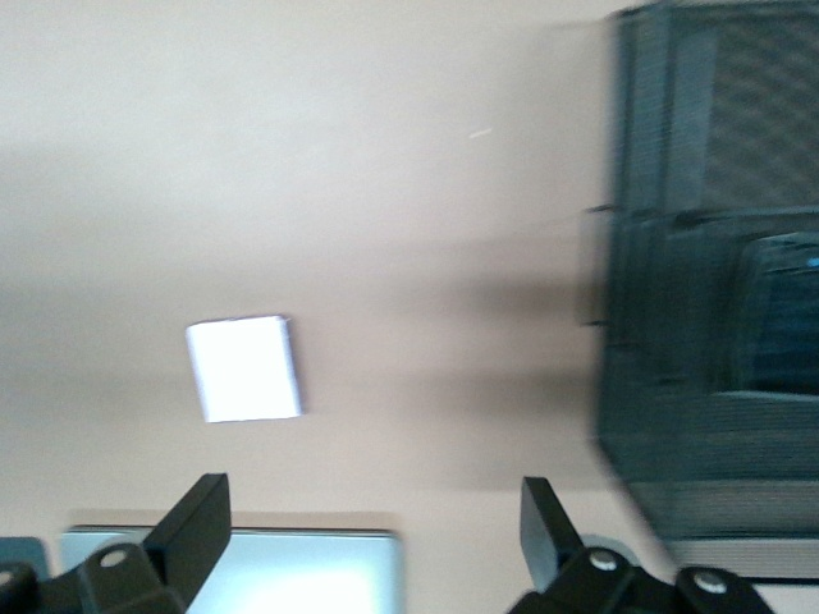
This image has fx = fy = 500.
If you ran a tape measure from the lens to each object, which of the pale-lilac phone at pixel column 294, row 576 or the dark slab at pixel column 782, row 321 would give the larger reading?
The pale-lilac phone
Which way should a wrist camera swing, right or left, to re-center its view from the dark slab at pixel column 782, row 321 to the pale-lilac phone at pixel column 294, row 576?
Left
To drag the dark slab at pixel column 782, row 321 away from the shut grey laptop at pixel column 232, row 569, should I pull it rightward in the picture?
Yes
Would a small leftward shift of the gripper, as seen by the wrist camera, take it away from or toward the shut grey laptop at pixel column 232, row 569?
Toward
Relative to the pale-lilac phone at pixel column 294, row 576, does the gripper go toward or away from it when sliding slightly right in the camera's view?
Away from
